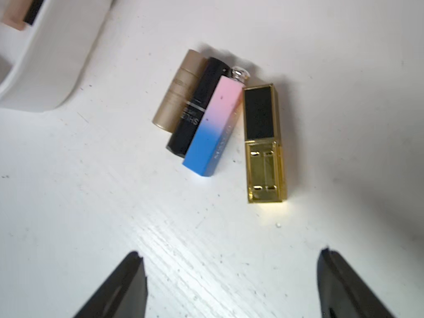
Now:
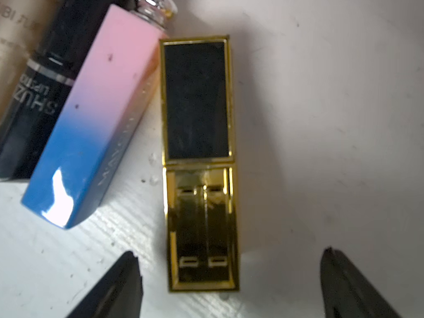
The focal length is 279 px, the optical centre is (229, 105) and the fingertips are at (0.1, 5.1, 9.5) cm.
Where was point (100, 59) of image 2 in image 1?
[217, 98]
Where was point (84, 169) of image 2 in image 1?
[209, 147]
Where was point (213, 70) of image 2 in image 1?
[266, 98]
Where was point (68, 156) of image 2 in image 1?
[202, 142]
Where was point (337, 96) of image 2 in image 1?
[335, 112]
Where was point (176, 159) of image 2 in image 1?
[250, 139]
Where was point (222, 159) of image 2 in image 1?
[271, 138]
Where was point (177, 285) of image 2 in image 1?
[252, 200]
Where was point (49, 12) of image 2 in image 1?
[195, 81]
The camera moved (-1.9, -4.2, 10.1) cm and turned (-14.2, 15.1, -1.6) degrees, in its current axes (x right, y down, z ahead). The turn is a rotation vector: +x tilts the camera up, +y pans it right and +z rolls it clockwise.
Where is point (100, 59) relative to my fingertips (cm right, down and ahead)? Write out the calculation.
Same point in image 1: (217, 98)
Lens distortion: small
Without the rotation = (217, 98) rotated by (14.2, -15.1, 1.6) degrees = (140, 23)
Parallax in x = 140 - 100 = 40 px
Pixels from centre = 140 - 229 = -89 px
Depth = (focal length * move right - pixels from centre * move ahead) / parallax = (279 * (-1.9) - (-89) * 10.1) / 40 = (-530.1 - (-898.9)) / 40 = 368.8 / 40 = 9.2 cm
Right of the camera = (x - centre x) * depth / focal length = (100 - 229) * 9.2 / 279 = -4.3 cm
Down from the camera = (y - centre y) * depth / focal length = (59 - 105) * 9.2 / 279 = -1.5 cm
From the fingertips = (right, down, depth) - fingertips = (-4.3, -1.5, 9.2) - (0.1, 5.1, 9.5) = (-4.4, -6.6, -0.3) cm
Would the fingertips close on that exact spot? no
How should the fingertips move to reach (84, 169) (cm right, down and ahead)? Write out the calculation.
Same point in image 1: (209, 147)
Lens distortion: small
Without the rotation = (209, 147) rotated by (14.2, -15.1, 1.6) degrees = (132, 76)
Parallax in y = 76 - 169 = -93 px
Pixels from centre = 76 - 105 = -29 px
Depth = (focal length * move down - pixels from centre * move ahead) / parallax = (279 * (-4.2) - (-29) * 10.1) / (-93) = (-1171.8 - (-292.9)) / (-93) = -878.9 / (-93) = 9.5 cm
Right of the camera: about -4.9 cm
Down from the camera: about 2.0 cm
From the fingertips = (right, down, depth) - fingertips = (-4.9, 2.0, 9.5) - (0.1, 5.1, 9.5) = (-5.0, -3.1, 0.0) cm
Would the fingertips close on that exact spot? no
